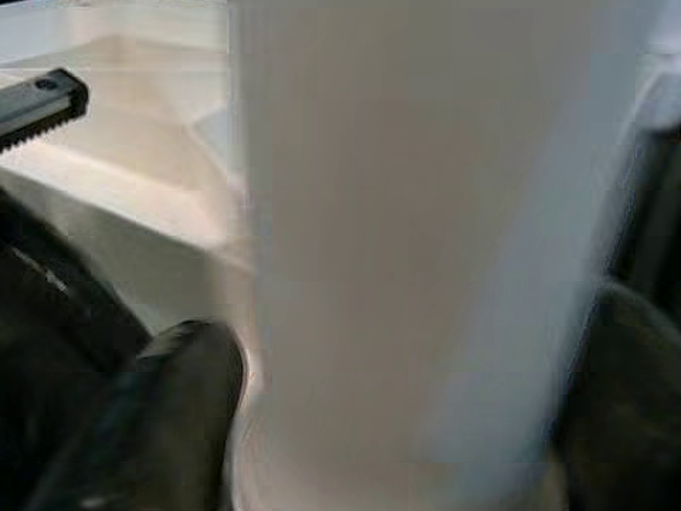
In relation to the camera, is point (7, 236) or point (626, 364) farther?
point (7, 236)

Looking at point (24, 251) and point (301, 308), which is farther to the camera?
point (24, 251)

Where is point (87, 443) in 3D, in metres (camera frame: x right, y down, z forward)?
(-0.027, 0.020, 0.060)

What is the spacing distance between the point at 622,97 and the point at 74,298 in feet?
0.326

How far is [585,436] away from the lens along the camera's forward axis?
0.214 ft

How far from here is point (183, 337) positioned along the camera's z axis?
0.083 metres

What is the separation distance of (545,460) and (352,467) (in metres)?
0.024

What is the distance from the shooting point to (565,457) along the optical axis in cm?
6.8

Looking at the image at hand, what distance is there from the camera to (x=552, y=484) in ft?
0.234

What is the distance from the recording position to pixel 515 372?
0.061 meters

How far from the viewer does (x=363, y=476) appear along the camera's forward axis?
64mm

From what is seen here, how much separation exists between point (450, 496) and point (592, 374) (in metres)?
0.021

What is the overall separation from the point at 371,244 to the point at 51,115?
117 mm

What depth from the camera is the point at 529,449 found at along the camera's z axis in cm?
6.7

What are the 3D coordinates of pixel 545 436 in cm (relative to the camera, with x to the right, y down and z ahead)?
(2.4, 2.1, 6.9)

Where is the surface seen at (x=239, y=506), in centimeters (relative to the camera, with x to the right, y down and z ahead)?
(-1.3, 3.3, 7.5)

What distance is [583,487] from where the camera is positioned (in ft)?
0.215

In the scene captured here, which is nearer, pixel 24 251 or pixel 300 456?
pixel 300 456

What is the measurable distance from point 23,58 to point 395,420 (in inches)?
22.60

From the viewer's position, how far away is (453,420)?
6.1 centimetres
